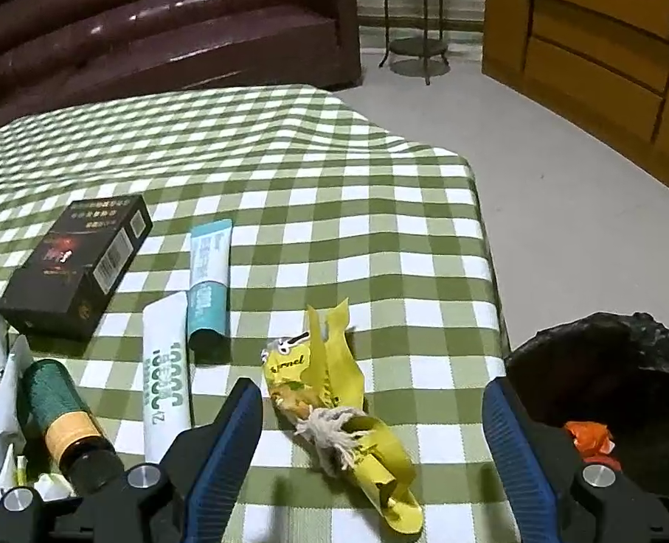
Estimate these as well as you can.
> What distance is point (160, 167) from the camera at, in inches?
11.9 inches
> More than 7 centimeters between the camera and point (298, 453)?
Yes
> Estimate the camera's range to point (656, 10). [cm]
87.9 centimeters
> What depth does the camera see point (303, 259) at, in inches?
8.1 inches
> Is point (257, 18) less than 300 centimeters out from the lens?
Yes
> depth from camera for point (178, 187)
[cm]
25.7 centimeters
